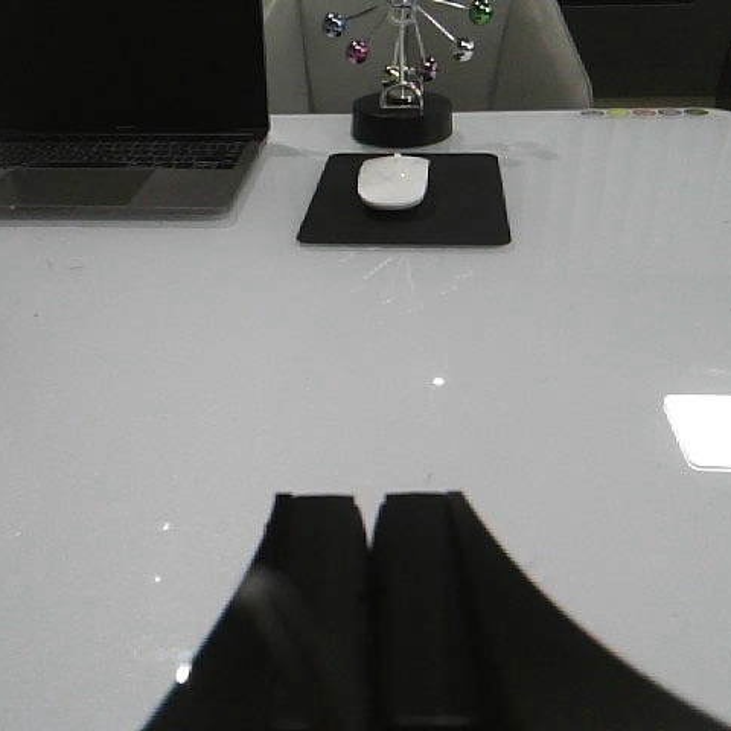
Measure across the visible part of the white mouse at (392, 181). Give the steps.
Actual size ≈ 5.7 cm
Edges: (358, 181), (427, 181)
Size in pixels = 427 − 358 = 69 px
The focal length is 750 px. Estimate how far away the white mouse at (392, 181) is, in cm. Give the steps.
Depth = focal length × actual size / size in pixels = 750 × 5.7 / 69 = 62.0 cm
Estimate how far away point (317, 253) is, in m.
0.559
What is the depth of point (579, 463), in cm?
35.9
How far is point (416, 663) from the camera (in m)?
0.082
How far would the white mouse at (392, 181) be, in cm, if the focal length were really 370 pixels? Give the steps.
Depth = focal length × actual size / size in pixels = 370 × 5.7 / 69 = 30.6 cm
